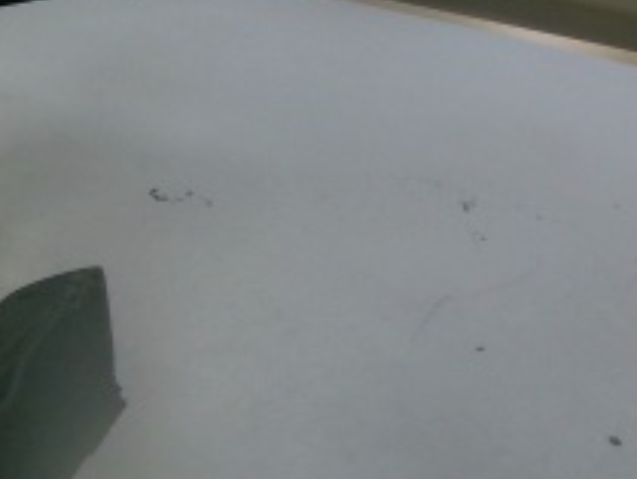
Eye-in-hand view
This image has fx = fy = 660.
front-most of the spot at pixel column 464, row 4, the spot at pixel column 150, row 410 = spot at pixel column 150, row 410
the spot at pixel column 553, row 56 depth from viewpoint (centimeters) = 43.7
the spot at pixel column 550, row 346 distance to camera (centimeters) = 19.8
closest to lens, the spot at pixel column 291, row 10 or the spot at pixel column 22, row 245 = spot at pixel column 22, row 245
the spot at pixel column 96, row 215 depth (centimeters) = 27.1
